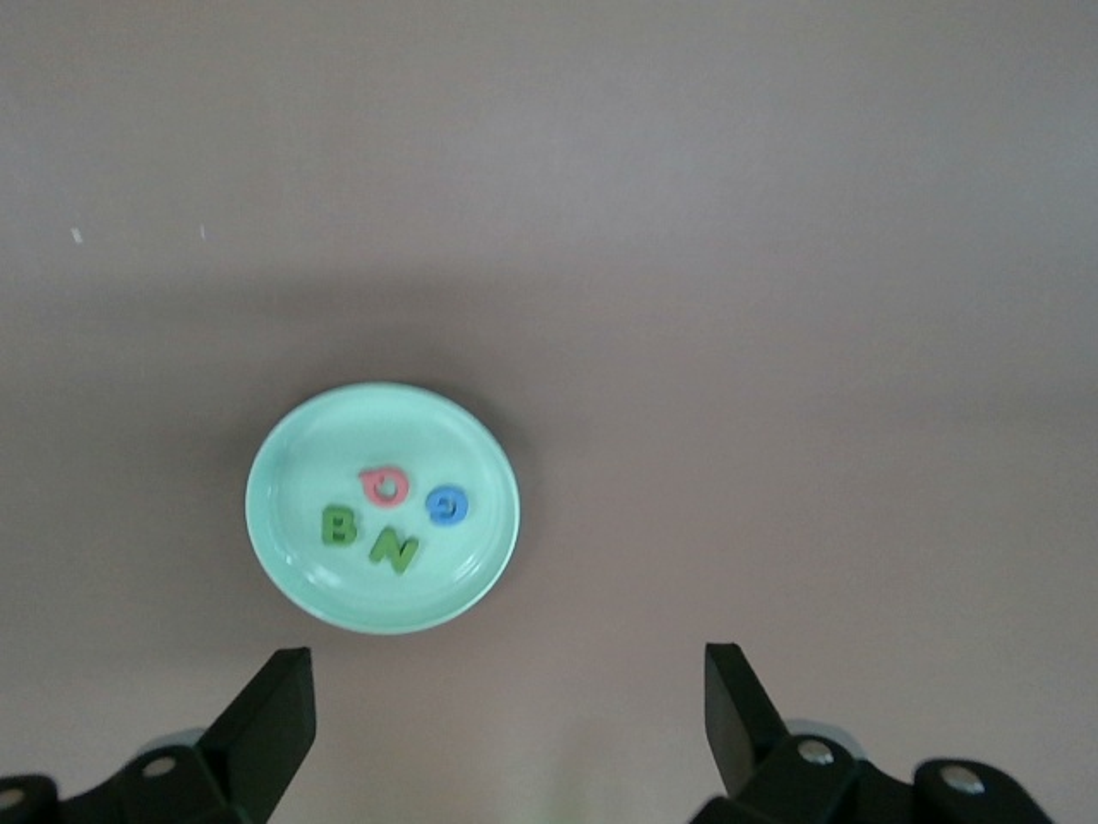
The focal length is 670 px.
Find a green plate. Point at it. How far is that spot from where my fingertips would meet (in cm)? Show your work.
Where the fingertips would meet: pixel (509, 656), depth ≈ 16.4 cm
Green plate: pixel (383, 496), depth ≈ 50.6 cm
Ahead = object depth - fingertip depth = 50.6 - 16.4 = 34.2 cm
Right of the fingertips ≈ -11.8 cm
Down from the fingertips ≈ 0.3 cm
Distance = sqrt(ahead^2 + right^2 + down^2) = sqrt(34.2^2 + (-11.8)^2 + 0.3^2) = 36.2 cm
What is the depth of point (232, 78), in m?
0.423
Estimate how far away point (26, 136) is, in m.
0.423
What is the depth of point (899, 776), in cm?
62.9
